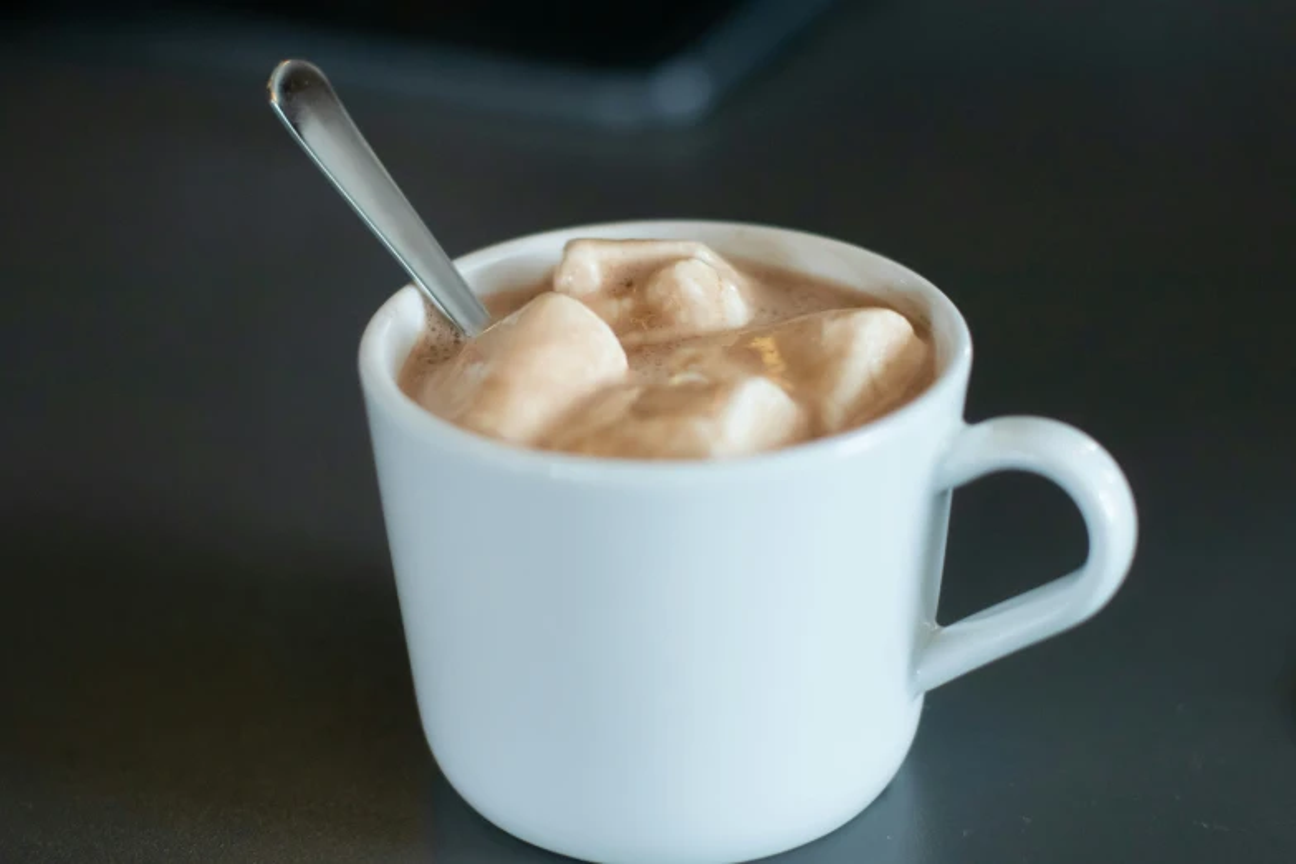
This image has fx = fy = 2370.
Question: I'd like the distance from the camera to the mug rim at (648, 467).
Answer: 30 cm

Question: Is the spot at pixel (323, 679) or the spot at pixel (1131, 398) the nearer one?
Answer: the spot at pixel (323, 679)

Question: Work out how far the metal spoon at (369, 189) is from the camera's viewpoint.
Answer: 35 cm

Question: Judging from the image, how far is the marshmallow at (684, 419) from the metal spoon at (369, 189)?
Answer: 7 cm

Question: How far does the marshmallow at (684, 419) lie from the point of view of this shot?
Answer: 31 cm

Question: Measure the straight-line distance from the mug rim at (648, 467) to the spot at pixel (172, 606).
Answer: 12 cm

